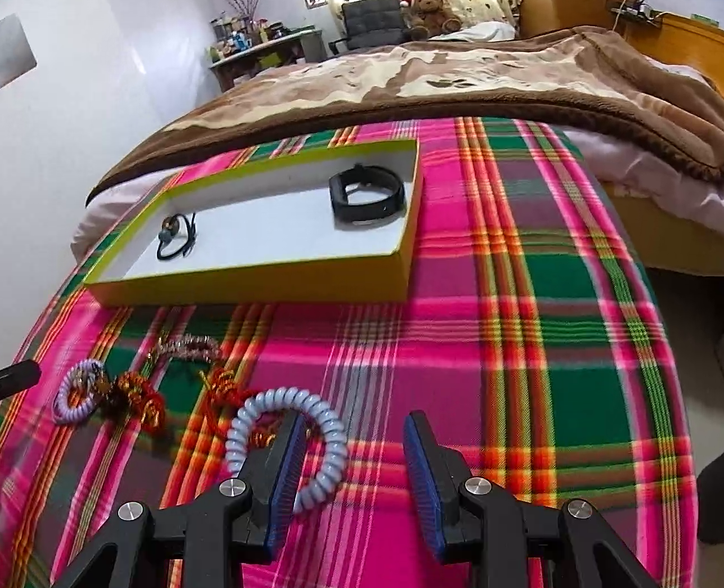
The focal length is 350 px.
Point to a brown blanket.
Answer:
(467, 80)

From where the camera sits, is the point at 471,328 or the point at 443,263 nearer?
the point at 471,328

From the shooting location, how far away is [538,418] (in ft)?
0.40

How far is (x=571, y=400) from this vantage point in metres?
0.12

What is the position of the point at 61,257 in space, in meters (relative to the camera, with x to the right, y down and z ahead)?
(-1.304, -0.208, 1.086)

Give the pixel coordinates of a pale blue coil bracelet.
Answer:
(335, 451)

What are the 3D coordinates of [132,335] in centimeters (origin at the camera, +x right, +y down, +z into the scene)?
(-17.0, 2.6, 21.5)

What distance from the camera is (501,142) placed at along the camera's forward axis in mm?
290

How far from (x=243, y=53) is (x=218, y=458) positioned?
2661 millimetres

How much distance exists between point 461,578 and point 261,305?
176 mm

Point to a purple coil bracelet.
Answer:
(77, 390)

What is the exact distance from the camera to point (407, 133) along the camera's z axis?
343 mm

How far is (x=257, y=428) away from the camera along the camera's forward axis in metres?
0.14

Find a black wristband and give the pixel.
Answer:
[367,196]

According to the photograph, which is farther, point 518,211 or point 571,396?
point 518,211

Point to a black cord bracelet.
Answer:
(178, 237)

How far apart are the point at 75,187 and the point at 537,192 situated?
5.741ft

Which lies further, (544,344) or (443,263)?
(443,263)

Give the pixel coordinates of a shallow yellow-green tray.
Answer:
[263, 286]

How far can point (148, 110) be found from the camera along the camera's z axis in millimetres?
1504

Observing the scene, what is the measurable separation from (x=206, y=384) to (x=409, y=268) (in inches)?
4.67

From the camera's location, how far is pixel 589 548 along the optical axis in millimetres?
46

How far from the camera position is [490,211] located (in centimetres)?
21.8
